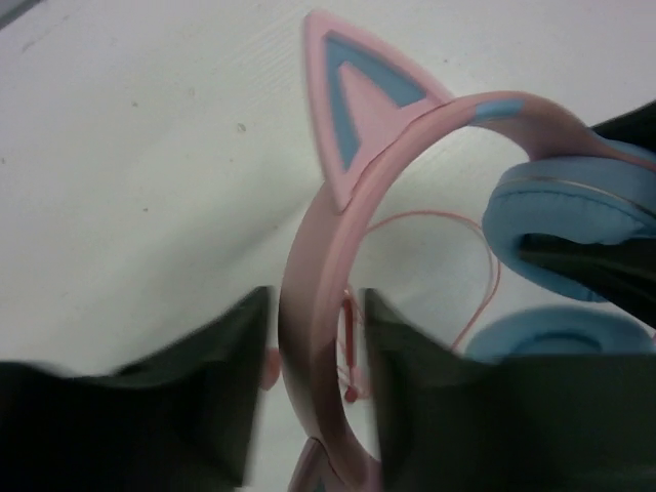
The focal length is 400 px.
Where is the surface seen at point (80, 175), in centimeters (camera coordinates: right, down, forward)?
(-18.8, -5.5, 30.5)

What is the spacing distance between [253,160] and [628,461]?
0.311 metres

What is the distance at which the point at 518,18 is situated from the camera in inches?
12.99

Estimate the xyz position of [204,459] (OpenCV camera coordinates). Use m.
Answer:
(-0.020, 0.035, 0.066)

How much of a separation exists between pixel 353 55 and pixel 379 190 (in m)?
0.041

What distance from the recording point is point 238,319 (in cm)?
10.8

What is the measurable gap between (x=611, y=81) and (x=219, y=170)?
0.343m

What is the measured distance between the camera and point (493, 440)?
0.098 feet

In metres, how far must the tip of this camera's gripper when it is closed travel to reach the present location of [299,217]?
0.178

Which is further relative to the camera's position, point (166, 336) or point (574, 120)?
point (166, 336)

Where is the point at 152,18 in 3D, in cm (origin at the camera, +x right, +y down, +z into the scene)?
(-13.3, -17.5, 30.4)

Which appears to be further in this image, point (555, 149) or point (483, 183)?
point (483, 183)

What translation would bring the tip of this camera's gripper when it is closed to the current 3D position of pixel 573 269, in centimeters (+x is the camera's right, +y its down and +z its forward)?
(10.8, -0.8, 1.3)

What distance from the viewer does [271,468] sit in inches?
13.10

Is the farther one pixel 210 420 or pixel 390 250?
pixel 390 250

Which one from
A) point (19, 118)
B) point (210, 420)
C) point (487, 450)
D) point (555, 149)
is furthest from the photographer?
point (19, 118)

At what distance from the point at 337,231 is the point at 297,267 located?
0.022 m

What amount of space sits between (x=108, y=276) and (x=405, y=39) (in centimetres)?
30.3

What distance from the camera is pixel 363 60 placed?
0.119 metres

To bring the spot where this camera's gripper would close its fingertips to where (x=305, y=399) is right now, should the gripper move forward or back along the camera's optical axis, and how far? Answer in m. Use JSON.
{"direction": "back", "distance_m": 0.030}

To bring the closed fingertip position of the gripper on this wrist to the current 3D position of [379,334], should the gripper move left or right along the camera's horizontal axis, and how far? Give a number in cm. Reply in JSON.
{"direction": "right", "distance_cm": 1.9}

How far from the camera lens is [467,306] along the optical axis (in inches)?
13.44

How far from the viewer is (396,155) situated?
117 millimetres

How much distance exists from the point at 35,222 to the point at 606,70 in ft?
1.591

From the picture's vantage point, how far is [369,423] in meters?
0.082

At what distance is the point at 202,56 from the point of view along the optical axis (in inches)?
12.16

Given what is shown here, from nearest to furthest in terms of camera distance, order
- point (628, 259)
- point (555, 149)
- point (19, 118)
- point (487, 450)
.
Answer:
point (487, 450) < point (628, 259) < point (555, 149) < point (19, 118)
